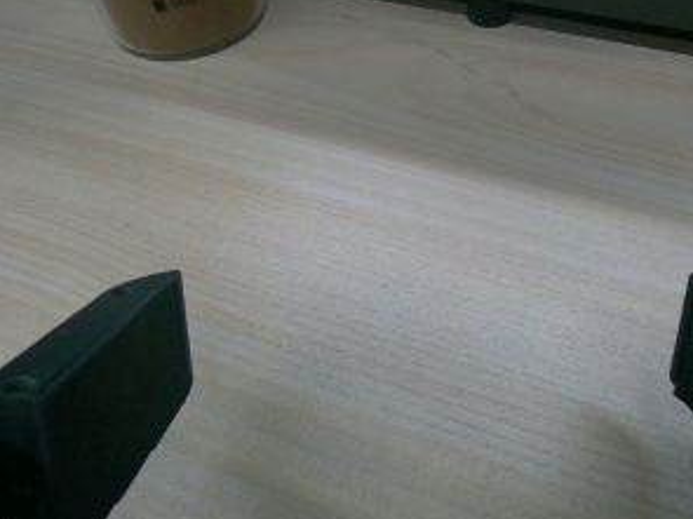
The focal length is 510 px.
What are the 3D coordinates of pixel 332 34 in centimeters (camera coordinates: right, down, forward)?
(-0.7, -11.3, 25.5)

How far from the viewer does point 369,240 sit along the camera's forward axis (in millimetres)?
177

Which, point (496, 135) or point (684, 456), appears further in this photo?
point (496, 135)

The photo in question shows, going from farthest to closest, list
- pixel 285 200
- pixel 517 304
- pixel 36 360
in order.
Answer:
pixel 285 200
pixel 517 304
pixel 36 360

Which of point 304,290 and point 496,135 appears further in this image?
point 496,135

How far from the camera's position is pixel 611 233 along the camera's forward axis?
169 millimetres

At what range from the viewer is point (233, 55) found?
0.252 m

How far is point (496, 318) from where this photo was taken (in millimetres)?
155

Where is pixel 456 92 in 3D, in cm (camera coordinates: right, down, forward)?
(4.9, -7.3, 22.0)

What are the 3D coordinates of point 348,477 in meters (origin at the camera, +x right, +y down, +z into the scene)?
(0.001, 0.056, 0.133)

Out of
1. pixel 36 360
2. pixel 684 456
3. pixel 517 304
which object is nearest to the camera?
pixel 36 360

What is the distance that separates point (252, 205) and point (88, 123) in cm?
9.5

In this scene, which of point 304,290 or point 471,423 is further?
point 304,290

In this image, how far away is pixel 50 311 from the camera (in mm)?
173

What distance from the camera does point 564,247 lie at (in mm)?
168

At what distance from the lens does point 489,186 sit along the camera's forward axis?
0.187 metres

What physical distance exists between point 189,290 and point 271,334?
3.4 centimetres

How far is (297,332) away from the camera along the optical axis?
159 millimetres

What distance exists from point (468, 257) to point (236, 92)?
0.438 feet

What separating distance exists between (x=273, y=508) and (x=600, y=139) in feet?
0.575

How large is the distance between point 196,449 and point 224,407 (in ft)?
0.042

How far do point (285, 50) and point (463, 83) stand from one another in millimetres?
89

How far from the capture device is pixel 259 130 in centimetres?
21.7
